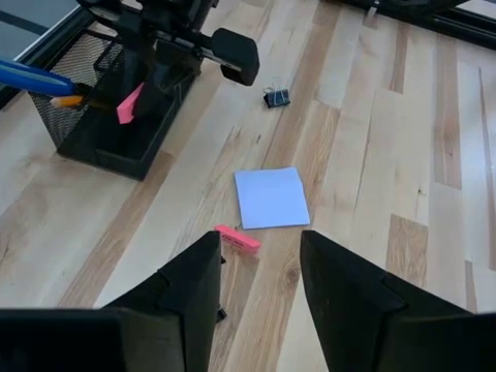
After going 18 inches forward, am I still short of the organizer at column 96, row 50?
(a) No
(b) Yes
(a) No
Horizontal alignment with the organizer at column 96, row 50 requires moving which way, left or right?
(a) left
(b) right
(a) left
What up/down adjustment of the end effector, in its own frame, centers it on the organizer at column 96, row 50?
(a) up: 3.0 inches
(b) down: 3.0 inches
(a) up: 3.0 inches
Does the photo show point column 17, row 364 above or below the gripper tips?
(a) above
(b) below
(b) below
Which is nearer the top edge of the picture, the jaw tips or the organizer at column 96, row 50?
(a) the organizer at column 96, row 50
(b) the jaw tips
(a) the organizer at column 96, row 50
